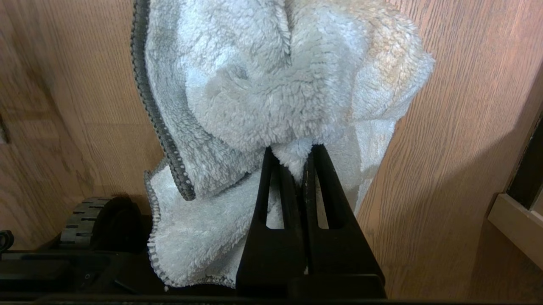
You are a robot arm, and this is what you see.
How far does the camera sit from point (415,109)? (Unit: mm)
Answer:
Maybe 444 mm.
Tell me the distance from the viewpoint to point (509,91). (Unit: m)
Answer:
Its depth is about 0.435 m.
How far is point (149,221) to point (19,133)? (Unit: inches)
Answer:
Around 10.9 in, point to point.
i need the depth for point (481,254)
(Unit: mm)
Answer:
Close to 572 mm.
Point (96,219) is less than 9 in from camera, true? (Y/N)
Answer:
N
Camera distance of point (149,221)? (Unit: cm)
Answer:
Somewhere near 55.0 cm.
